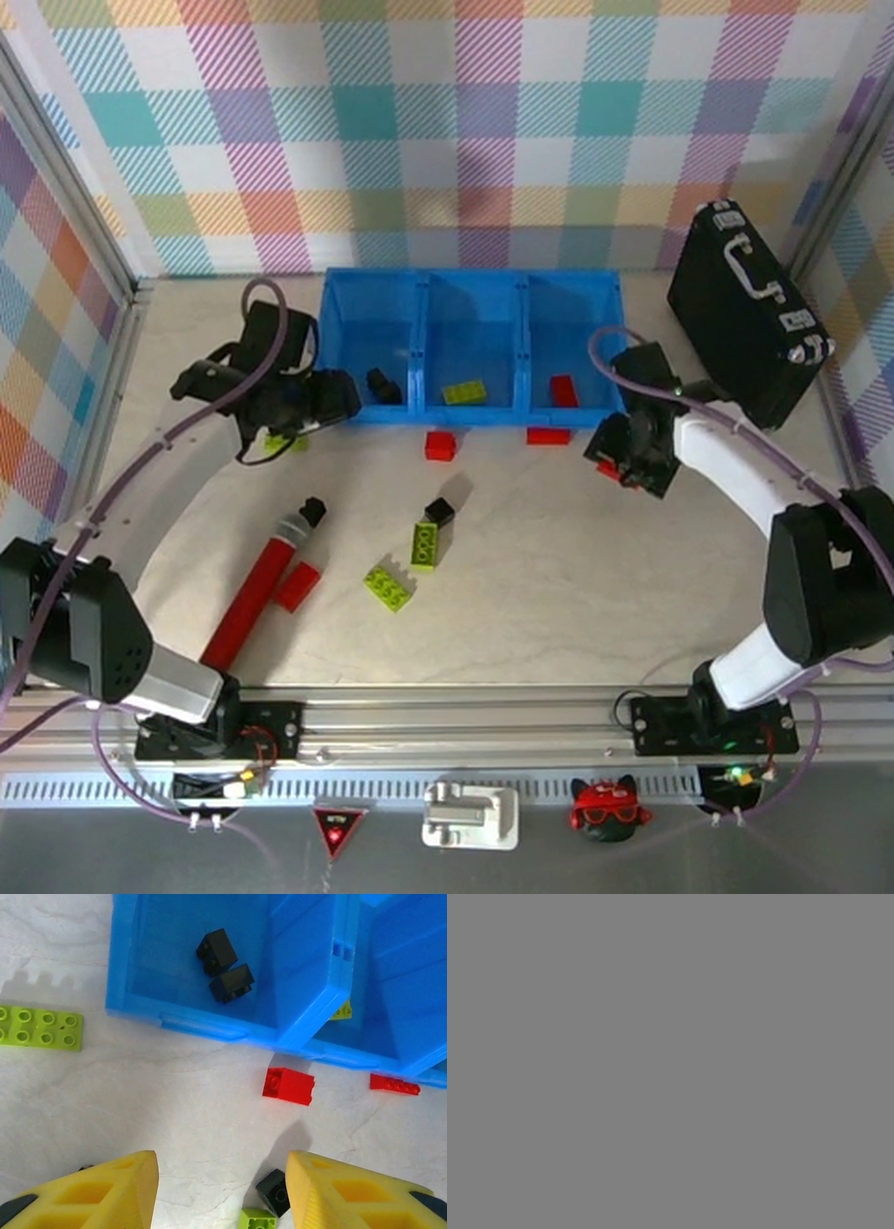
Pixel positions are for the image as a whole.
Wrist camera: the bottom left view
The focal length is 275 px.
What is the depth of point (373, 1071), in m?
0.304
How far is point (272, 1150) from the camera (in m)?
0.296
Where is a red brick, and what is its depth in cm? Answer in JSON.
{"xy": [288, 1086], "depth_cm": 26.9}
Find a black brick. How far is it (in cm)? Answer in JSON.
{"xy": [274, 1191], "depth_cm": 26.8}
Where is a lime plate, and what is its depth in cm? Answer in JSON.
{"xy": [41, 1027], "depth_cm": 21.7}
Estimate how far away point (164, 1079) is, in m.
0.259
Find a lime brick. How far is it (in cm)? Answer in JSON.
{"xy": [255, 1219], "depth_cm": 26.0}
